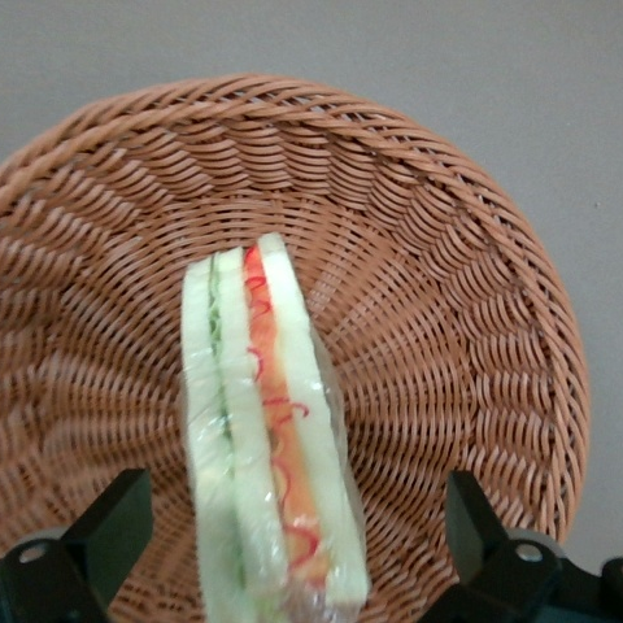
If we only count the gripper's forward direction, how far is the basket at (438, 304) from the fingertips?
0.096 m.
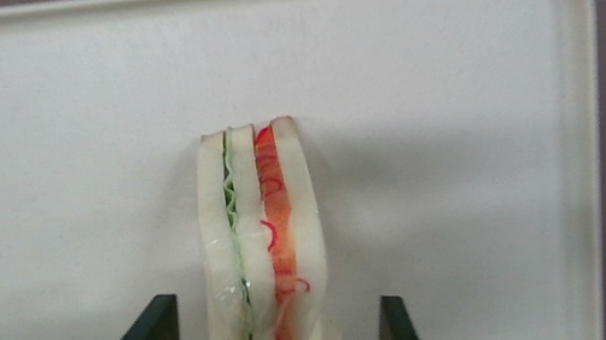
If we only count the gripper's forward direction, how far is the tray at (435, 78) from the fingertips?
0.091 m.
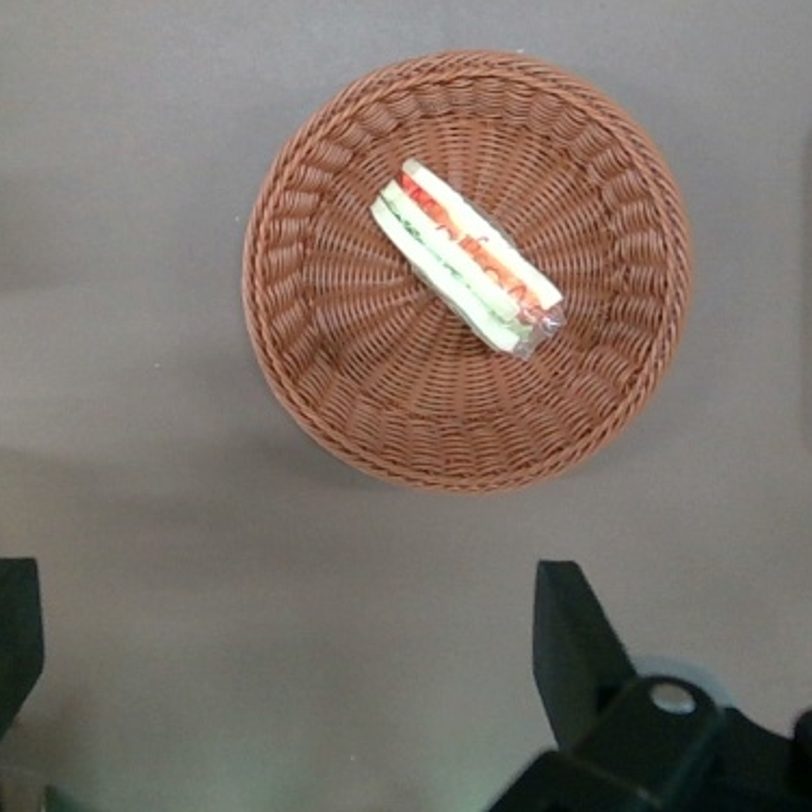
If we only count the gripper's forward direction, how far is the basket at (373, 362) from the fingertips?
0.437 m.
